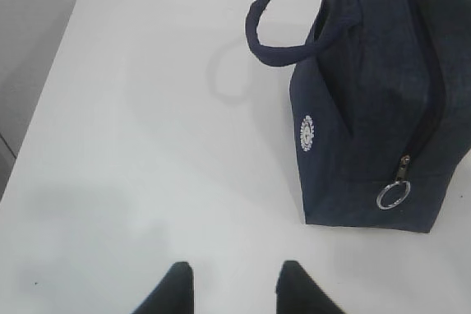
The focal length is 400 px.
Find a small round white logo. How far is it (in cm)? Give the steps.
Location: (307, 132)
Opposite edges: (305, 151), (308, 115)
Size in pixels = sqrt((308 - 305)^2 + (151 - 115)^2) = 36 px
Actual size: about 3.5 cm
Depth = focal length * actual size / size in pixels = 400 * 3.5 / 36 = 38.9 cm
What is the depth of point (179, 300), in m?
0.093
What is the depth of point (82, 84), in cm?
50.2
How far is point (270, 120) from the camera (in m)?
0.469
